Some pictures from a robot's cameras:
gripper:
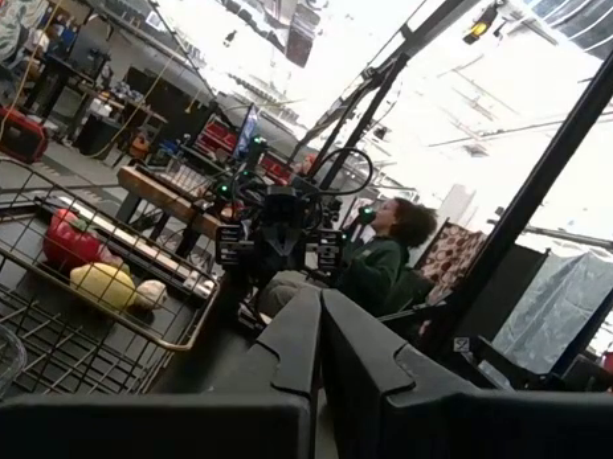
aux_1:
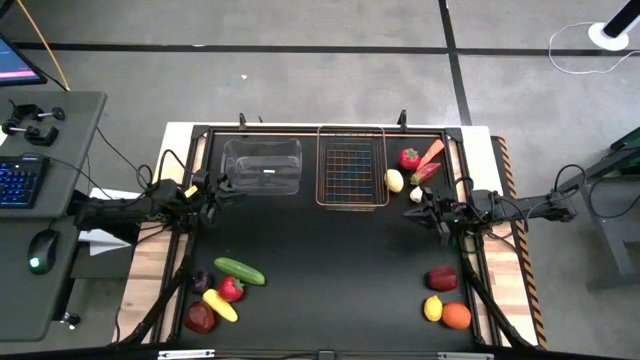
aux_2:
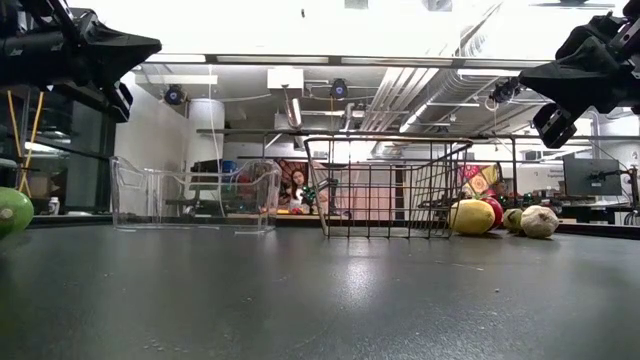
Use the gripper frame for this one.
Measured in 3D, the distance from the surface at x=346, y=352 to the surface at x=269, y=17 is 5.13 m.
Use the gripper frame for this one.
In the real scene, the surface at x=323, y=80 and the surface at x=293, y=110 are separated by 0.49 m, point to point.
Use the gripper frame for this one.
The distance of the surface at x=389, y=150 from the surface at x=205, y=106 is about 2.17 m.
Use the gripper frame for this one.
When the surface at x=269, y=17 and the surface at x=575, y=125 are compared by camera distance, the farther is the surface at x=269, y=17.
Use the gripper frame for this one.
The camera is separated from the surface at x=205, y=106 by 4.93 m.
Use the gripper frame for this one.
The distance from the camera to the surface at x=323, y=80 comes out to 4.96 m.
